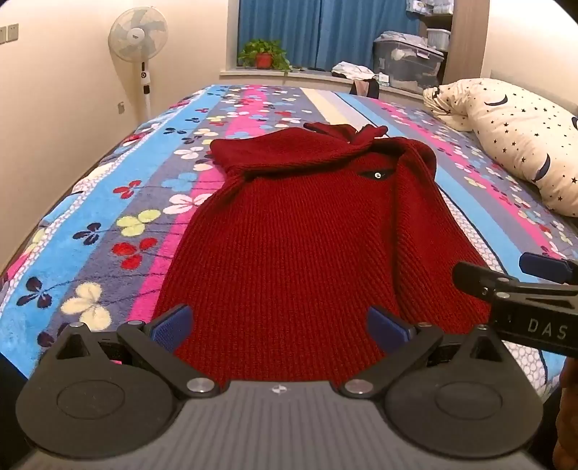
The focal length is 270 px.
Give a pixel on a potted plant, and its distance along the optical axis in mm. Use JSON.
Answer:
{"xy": [264, 54], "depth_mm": 1845}

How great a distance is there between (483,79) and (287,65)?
5.032 ft

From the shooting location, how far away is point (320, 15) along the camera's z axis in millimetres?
1904

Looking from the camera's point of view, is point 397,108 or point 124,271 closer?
point 124,271

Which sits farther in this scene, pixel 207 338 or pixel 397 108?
pixel 397 108

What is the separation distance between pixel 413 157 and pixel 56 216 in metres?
0.665

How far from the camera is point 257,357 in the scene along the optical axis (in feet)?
0.697

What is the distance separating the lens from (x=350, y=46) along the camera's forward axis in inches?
82.99

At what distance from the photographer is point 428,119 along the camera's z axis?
1293mm

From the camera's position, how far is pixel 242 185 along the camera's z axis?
427mm

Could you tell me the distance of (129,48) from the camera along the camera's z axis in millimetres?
1271

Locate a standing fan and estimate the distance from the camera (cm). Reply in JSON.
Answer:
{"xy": [139, 40], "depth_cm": 124.7}

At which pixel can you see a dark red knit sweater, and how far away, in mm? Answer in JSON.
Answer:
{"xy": [300, 231], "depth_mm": 349}

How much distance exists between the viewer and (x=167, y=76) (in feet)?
5.591

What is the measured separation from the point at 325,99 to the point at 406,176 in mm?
997

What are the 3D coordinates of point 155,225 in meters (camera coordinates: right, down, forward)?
(-0.184, -0.025, 0.358)

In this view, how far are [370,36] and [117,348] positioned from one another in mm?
3003

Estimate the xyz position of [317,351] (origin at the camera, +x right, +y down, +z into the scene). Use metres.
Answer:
(0.030, 0.095, 0.219)

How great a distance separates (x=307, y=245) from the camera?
0.328 m

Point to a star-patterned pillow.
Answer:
(520, 134)

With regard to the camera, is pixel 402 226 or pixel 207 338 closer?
pixel 207 338
